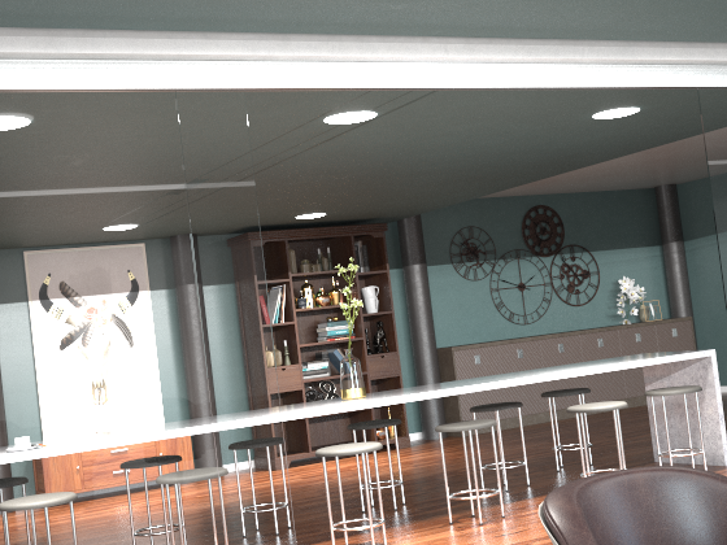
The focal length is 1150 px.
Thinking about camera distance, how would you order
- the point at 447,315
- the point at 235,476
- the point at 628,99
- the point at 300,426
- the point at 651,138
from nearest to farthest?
the point at 235,476 < the point at 628,99 < the point at 651,138 < the point at 300,426 < the point at 447,315

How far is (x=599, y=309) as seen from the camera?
11875mm

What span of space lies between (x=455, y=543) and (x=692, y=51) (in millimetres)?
2480

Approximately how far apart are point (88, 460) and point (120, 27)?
1297mm

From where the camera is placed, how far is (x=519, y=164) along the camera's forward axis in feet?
25.1

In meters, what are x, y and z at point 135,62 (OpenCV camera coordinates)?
(-0.71, -0.65, 3.59)

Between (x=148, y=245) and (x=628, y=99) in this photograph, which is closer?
(x=148, y=245)

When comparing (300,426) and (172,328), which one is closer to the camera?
(172,328)

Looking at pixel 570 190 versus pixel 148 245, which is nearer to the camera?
pixel 148 245

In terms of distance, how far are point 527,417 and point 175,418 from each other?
7.63 meters

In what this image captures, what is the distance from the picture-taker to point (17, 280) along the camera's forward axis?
11.1 feet

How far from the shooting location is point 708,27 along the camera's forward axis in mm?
4382

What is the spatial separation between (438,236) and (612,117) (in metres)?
4.98

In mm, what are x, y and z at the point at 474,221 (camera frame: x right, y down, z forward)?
(1081, -499, 11249)

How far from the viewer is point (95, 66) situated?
11.6 feet

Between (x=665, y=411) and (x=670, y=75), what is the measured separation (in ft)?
8.32

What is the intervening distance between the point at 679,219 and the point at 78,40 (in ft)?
31.8

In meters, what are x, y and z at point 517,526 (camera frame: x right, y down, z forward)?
(0.76, 1.26, 5.71)

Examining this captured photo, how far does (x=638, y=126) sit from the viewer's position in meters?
6.64

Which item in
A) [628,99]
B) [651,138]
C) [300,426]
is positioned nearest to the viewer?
[628,99]

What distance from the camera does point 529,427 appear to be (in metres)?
10.6

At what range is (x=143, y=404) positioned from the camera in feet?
11.5

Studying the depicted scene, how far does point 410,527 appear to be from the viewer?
6.02m
